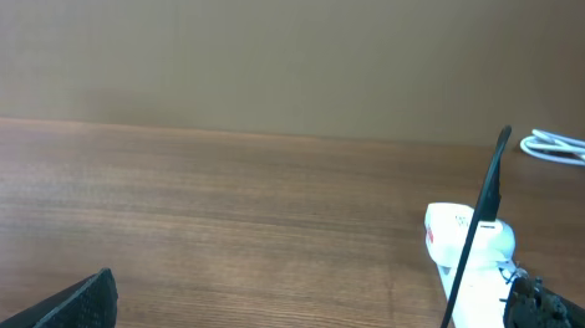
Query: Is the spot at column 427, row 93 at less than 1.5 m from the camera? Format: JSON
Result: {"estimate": true}
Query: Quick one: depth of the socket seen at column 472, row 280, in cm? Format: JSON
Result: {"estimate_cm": 32.6}
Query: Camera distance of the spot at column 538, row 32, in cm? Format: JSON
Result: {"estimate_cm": 54.2}
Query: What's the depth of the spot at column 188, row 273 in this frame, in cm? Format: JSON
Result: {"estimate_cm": 36.5}
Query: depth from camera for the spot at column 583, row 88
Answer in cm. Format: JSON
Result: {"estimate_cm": 57.3}
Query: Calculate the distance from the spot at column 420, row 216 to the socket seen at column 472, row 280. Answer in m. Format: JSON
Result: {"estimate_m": 0.131}
